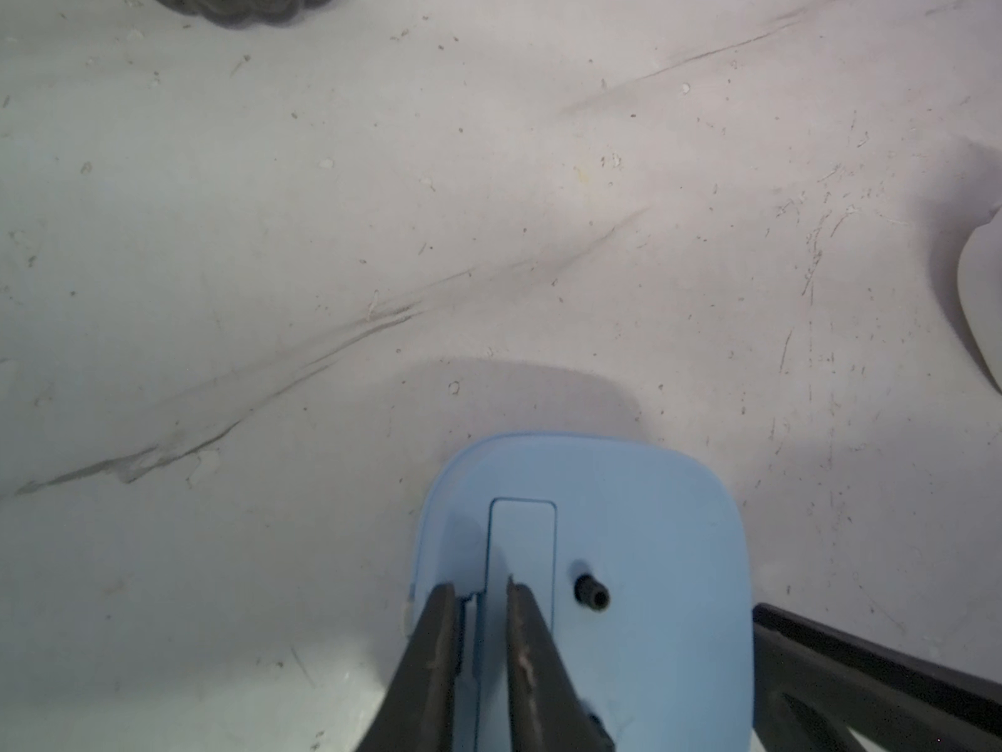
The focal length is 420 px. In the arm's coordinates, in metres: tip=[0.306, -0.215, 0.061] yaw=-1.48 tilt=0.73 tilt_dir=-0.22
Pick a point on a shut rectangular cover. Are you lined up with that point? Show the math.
Shut rectangular cover: at (522, 541)
Where the gripper would land if lowered straight down: (484, 607)
Offset right in the picture ~ 0.009 m
Offset up in the picture ~ 0.013 m
Picture right, in the arm's axes = (cos(yaw), sin(yaw)) = (cos(-1.48), sin(-1.48)) = (0.091, -0.996)
Picture up, in the arm's axes = (-sin(yaw), cos(yaw)) = (0.996, 0.091)
Move = offset right * picture right + offset up * picture up = 0.009 * (0.091, -0.996) + 0.013 * (0.996, 0.091) = (0.014, -0.008) m
Target = tip + move = (0.306, -0.215) + (0.014, -0.008) = (0.320, -0.223) m
Distance to move = sqrt(0.014**2 + (-0.008)**2) = 0.016 m
Lined up (within 0.02 m)? 0.016 < 0.02, so yes
